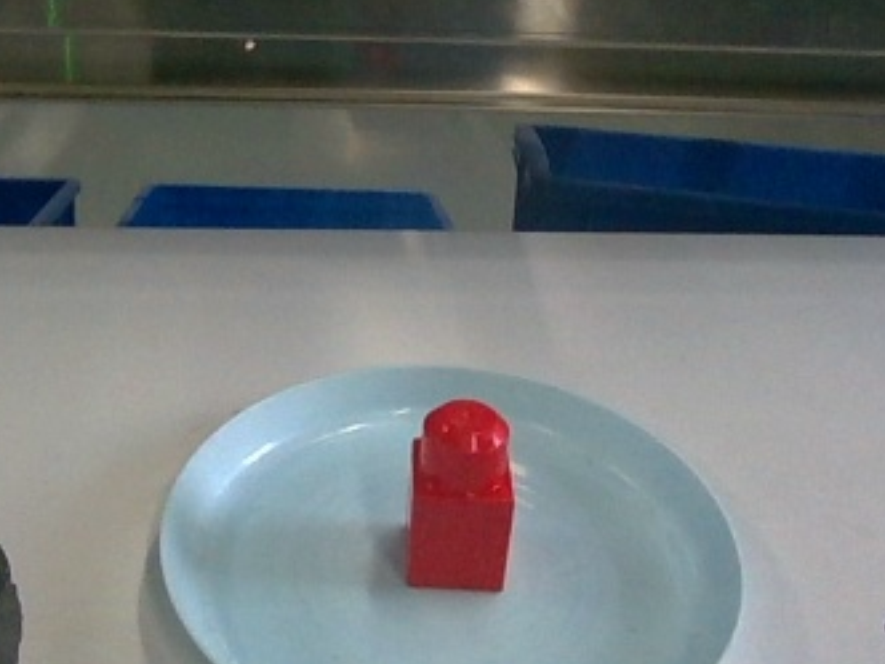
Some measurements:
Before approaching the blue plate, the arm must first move 1 in to the left and 7 in down.
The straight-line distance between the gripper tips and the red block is 9 in.
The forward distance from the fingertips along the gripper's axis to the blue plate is 7 in.
